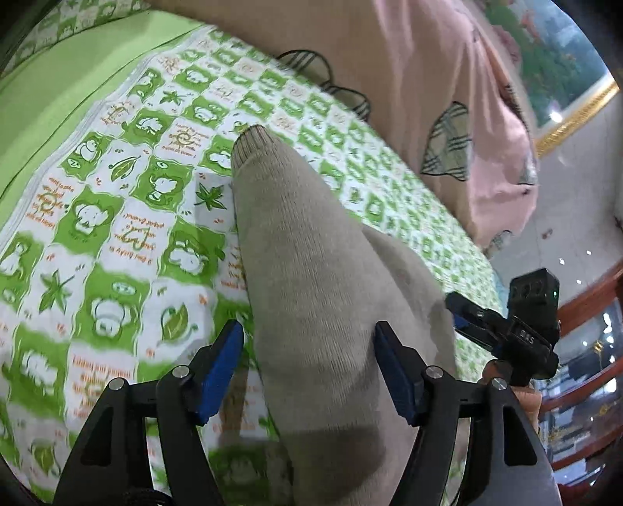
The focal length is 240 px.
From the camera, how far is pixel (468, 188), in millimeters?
558 mm from the camera.
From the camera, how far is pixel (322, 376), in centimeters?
Close to 11.5 cm.
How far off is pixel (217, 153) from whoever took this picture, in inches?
The camera is 7.9 in from pixel (217, 153).
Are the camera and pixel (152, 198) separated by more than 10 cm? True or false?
True
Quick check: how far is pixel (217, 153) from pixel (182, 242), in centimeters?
Roughly 10.0 cm in a straight line.
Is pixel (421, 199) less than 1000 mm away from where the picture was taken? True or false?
True
